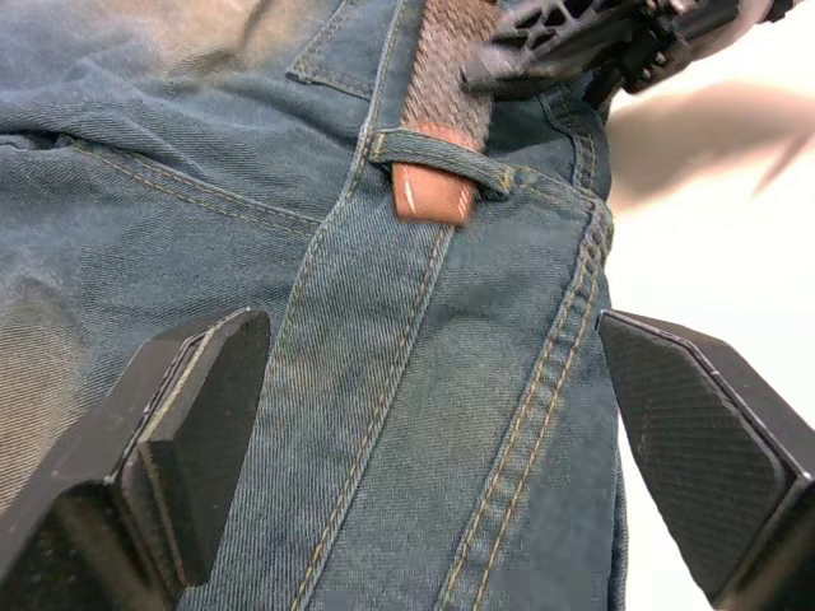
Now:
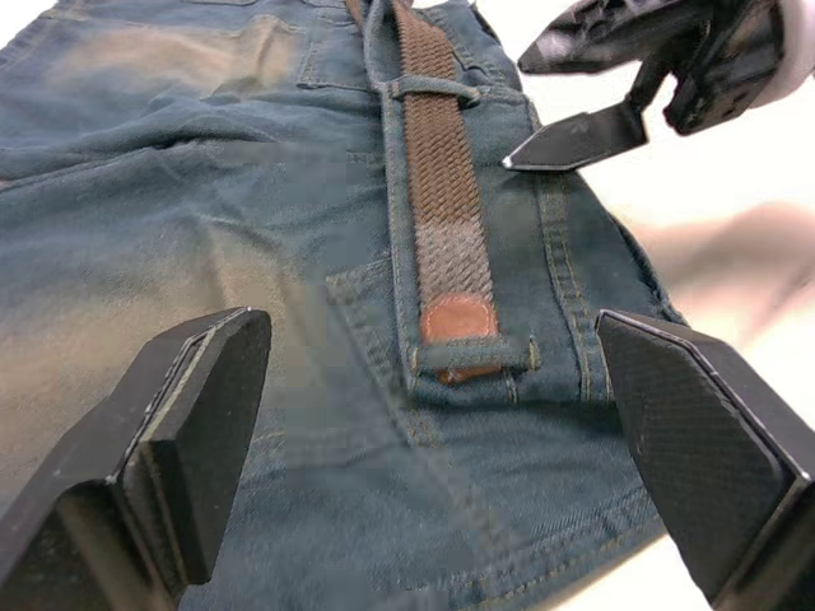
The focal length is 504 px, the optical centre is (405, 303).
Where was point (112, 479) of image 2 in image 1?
on the gripper
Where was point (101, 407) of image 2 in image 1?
on the gripper
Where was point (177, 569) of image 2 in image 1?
on the gripper
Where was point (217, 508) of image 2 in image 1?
on the gripper
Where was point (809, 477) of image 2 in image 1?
on the gripper
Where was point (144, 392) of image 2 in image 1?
on the gripper
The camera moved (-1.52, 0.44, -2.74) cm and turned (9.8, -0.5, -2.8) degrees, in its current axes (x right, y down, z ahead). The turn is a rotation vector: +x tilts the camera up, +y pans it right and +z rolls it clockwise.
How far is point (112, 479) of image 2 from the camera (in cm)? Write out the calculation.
In image 1: it moves with the camera, so can't triangulate
Estimated depth ≈ 5.4 cm
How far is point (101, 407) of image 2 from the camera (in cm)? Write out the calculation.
In image 1: it moves with the camera, so can't triangulate
Estimated depth ≈ 6.3 cm
